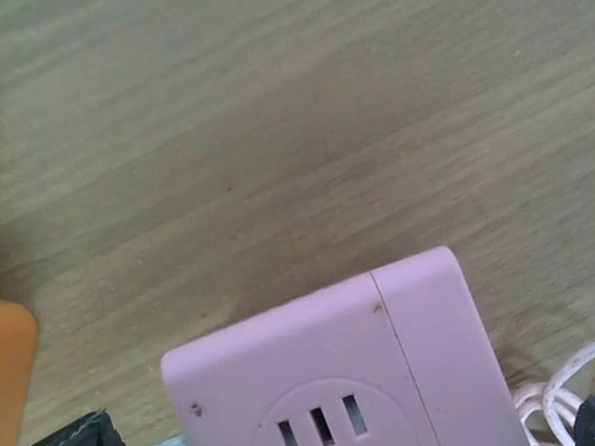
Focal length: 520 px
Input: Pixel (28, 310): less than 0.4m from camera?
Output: Yes
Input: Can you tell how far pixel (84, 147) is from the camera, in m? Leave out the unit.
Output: 0.164
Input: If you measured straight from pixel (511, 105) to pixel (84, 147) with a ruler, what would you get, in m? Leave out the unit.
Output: 0.129
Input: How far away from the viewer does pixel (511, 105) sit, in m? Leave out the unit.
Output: 0.154
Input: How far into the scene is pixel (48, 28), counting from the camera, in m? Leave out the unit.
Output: 0.169
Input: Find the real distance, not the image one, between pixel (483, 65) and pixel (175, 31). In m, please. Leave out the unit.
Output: 0.094
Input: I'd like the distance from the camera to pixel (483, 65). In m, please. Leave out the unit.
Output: 0.156
